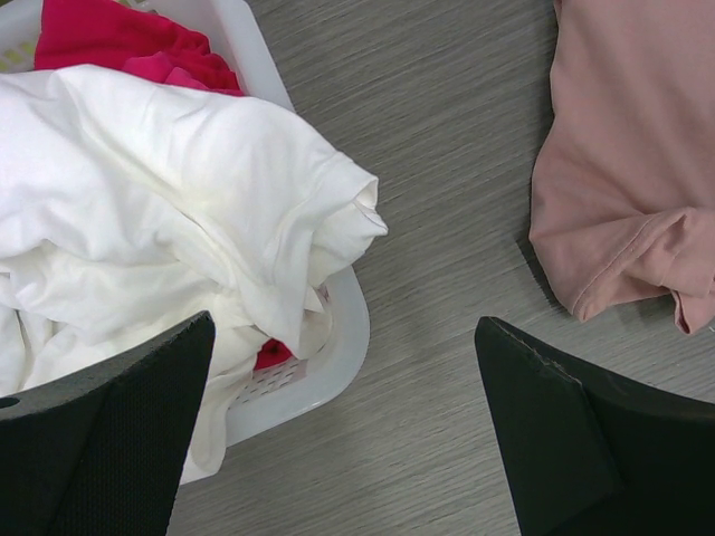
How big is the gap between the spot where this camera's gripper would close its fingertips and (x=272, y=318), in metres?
0.07

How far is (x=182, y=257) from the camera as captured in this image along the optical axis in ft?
0.65

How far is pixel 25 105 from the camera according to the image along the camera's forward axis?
0.18 m

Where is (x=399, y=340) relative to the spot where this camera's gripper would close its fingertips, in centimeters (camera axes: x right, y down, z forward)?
(3.1, 2.9, 14.7)

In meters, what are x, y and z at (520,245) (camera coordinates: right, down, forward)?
(0.108, -0.017, 0.294)

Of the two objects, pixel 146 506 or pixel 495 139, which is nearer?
pixel 146 506

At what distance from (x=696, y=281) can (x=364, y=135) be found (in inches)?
8.76

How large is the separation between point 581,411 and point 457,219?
0.745ft

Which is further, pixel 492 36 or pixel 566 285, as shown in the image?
pixel 492 36

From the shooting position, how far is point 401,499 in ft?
0.93

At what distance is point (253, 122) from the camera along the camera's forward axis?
0.20m

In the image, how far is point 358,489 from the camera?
0.29 meters

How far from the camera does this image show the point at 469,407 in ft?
0.94

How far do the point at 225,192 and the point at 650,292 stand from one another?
24.8 centimetres

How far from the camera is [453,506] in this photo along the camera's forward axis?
0.28 metres

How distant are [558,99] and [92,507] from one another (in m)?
0.31

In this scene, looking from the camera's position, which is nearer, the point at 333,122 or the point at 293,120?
the point at 293,120

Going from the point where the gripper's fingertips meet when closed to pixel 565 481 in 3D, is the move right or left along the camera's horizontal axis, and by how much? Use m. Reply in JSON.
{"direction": "right", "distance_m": 0.047}

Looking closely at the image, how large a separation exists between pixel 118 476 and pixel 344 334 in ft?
0.38

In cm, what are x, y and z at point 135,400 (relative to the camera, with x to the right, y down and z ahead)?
(-4.9, 2.8, 9.5)

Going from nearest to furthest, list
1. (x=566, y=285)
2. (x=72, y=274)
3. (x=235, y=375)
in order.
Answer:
(x=72, y=274)
(x=235, y=375)
(x=566, y=285)

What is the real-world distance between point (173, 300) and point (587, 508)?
0.594 feet

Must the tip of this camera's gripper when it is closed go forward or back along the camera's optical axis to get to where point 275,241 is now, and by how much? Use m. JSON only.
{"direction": "forward", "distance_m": 0.037}

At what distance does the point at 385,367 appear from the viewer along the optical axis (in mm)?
295

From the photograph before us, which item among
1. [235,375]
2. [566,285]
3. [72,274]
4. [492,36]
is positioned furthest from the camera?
[492,36]

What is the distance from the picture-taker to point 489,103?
308mm

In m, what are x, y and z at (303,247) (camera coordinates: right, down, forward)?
(-0.023, -0.010, 0.186)
